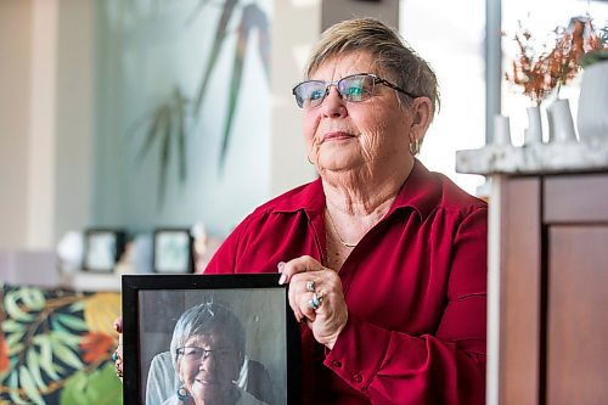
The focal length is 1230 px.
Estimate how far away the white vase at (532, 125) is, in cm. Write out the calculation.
Opposite edges: (533, 106), (533, 144)
True span ~ 3.6 cm
Apparent span = 144 - 106 = 38 px
Depth = focal length * true span / apparent span = 1230 * 3.6 / 38 = 116.5 cm
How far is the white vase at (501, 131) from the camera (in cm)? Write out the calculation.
Opposite edges: (502, 114), (501, 145)
True span ~ 2.9 cm
Apparent span = sqrt((502 - 501)**2 + (145 - 114)**2) = 31 px
Depth = focal length * true span / apparent span = 1230 * 2.9 / 31 = 115.1 cm
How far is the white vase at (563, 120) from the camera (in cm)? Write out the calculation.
Opposite edges: (559, 98), (563, 141)
True span ~ 4.0 cm
Apparent span = sqrt((563 - 559)**2 + (141 - 98)**2) = 43 px
Depth = focal length * true span / apparent span = 1230 * 4.0 / 43 = 114.4 cm
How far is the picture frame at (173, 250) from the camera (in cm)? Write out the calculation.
Opposite edges: (173, 227), (173, 273)
True span ~ 22.6 cm
Apparent span = 273 - 227 = 46 px
Depth = focal length * true span / apparent span = 1230 * 22.6 / 46 = 604.3 cm
